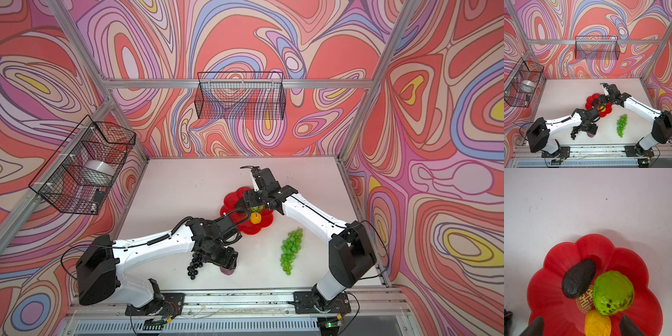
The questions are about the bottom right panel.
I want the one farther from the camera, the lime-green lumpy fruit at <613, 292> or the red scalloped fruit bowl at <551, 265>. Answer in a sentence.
Between the lime-green lumpy fruit at <613, 292> and the red scalloped fruit bowl at <551, 265>, the object deeper in the scene is the red scalloped fruit bowl.
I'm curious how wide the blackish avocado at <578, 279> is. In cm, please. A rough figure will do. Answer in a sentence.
For the blackish avocado at <578, 279>, the width is 5 cm.
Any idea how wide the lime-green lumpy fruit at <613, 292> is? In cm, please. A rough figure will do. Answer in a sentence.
The real width of the lime-green lumpy fruit at <613, 292> is roughly 7 cm.
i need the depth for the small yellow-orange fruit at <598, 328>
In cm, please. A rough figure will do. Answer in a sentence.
From the viewpoint of this photo, the small yellow-orange fruit at <598, 328> is 18 cm away.
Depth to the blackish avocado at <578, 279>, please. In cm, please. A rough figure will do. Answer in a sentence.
Along the camera's viewing axis, the blackish avocado at <578, 279> is 21 cm out.
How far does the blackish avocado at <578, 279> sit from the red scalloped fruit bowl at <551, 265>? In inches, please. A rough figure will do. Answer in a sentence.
A straight line from the red scalloped fruit bowl at <551, 265> to the blackish avocado at <578, 279> would be 3 in long.
